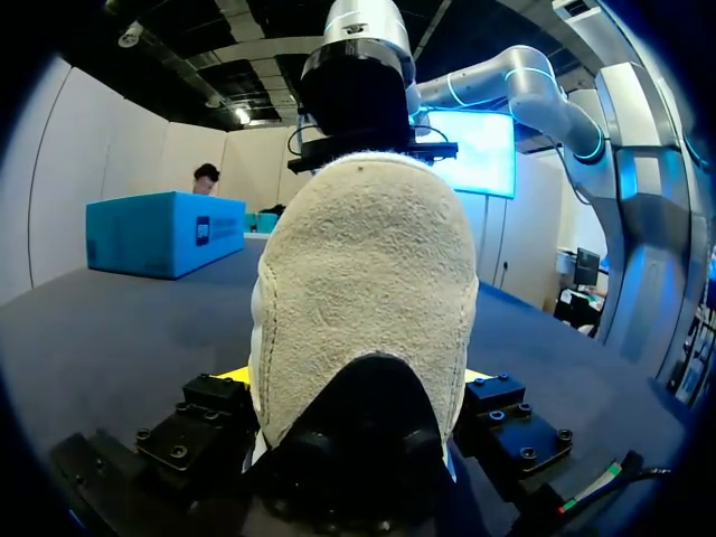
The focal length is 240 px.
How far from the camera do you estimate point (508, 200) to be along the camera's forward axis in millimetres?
2041

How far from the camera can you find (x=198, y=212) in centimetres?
35.3

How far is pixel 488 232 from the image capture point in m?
2.14

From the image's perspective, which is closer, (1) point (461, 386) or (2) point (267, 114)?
(1) point (461, 386)

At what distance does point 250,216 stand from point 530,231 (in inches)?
110.59

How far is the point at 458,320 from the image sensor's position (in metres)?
0.06

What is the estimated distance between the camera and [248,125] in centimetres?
402.4

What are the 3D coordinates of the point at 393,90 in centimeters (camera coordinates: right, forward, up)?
(2.3, 11.3, 11.4)

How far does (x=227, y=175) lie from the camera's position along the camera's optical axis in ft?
7.64

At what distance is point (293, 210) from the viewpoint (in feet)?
0.22

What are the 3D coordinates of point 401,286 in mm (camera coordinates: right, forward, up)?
(12, 61, -3)

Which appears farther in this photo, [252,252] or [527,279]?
[527,279]

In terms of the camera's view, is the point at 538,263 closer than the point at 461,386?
No

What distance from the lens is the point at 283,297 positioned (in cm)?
6.3

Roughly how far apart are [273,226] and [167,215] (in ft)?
5.24

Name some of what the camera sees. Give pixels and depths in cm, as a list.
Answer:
- shoe [364,267]: 6.2 cm

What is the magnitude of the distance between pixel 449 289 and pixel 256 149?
9.367 feet

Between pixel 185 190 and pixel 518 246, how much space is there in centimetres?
368.3
